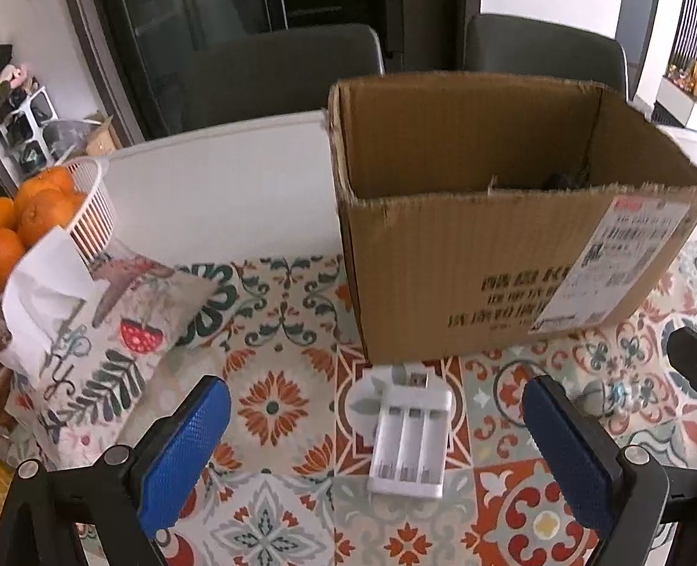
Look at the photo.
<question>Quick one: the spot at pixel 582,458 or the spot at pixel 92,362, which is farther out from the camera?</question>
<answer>the spot at pixel 92,362</answer>
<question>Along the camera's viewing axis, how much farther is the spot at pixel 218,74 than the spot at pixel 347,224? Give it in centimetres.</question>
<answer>approx. 37.7 cm</answer>
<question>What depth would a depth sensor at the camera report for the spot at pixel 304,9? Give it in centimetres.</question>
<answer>approx. 243.9 cm</answer>
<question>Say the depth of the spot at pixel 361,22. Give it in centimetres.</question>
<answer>approx. 252.8 cm</answer>
